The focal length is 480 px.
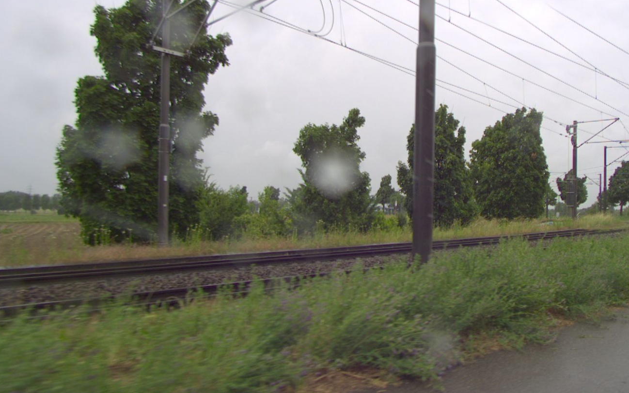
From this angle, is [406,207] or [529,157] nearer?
[406,207]

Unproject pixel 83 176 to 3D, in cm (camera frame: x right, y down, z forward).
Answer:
(-718, -60, 1575)

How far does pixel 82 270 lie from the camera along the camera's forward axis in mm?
9794

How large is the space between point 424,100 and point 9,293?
20.9 feet

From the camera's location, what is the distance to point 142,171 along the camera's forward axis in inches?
633

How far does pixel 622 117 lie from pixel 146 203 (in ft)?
100

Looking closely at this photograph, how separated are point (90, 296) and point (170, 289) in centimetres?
116

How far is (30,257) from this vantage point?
1118 centimetres

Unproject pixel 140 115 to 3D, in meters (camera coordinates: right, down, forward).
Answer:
(-5.59, -2.52, 16.13)

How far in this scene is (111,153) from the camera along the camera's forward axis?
15.8m

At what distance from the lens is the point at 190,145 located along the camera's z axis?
17822mm

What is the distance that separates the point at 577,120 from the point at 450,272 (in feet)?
104

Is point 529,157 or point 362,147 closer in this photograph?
point 362,147

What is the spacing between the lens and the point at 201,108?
19.1 metres

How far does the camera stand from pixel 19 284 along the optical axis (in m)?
7.83

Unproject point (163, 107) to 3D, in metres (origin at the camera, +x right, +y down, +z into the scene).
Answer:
(-4.92, -2.81, 16.36)

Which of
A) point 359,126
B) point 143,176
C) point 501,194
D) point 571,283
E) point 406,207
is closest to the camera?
point 571,283

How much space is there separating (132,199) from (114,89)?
11.8 ft

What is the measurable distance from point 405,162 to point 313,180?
26.7ft

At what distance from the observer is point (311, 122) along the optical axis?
931 inches

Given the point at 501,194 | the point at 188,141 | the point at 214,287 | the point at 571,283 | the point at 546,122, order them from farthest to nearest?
the point at 546,122 > the point at 501,194 > the point at 188,141 > the point at 214,287 > the point at 571,283

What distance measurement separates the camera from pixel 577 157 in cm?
3242
